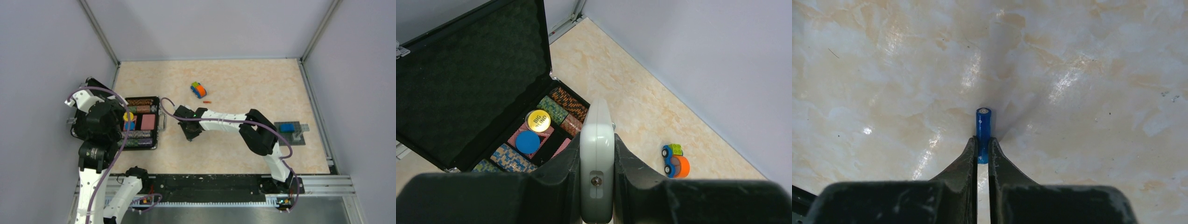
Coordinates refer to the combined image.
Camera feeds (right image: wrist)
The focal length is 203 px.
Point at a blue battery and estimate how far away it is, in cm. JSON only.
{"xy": [983, 122], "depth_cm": 13.7}
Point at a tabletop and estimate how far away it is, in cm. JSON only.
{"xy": [1094, 69], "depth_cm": 11.8}
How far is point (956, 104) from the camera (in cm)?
14.0
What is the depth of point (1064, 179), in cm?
16.1
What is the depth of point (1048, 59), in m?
0.118
